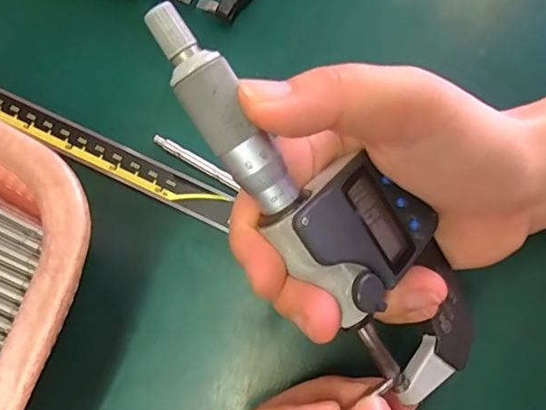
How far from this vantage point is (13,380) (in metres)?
0.164

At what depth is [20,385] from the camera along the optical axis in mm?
164

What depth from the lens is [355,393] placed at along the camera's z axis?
0.590ft

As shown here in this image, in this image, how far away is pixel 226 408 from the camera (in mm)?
228

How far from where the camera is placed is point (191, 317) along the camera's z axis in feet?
0.778

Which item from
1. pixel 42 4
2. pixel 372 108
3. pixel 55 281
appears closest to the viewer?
pixel 372 108

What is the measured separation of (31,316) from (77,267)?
0.021m

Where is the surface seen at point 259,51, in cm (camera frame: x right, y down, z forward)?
(-0.7, -8.4, 28.2)

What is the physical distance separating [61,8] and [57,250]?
16.5cm

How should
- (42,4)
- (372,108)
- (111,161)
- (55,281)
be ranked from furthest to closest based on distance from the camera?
(42,4)
(111,161)
(55,281)
(372,108)

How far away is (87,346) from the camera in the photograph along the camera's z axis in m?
0.235

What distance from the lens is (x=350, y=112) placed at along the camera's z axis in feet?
0.484

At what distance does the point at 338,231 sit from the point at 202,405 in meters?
0.121

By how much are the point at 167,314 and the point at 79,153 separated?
0.090 metres

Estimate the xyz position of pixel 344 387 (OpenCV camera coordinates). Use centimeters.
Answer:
(2.6, 6.6, 18.4)

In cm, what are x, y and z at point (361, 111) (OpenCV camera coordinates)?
(2.6, -2.7, 14.8)

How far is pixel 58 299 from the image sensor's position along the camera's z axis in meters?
0.171

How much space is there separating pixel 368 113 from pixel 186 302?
13.4 centimetres

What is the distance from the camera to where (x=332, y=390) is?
0.186 metres

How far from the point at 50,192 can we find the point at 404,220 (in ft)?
0.399

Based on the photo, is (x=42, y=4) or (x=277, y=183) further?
(x=42, y=4)

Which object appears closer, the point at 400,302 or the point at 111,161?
the point at 400,302
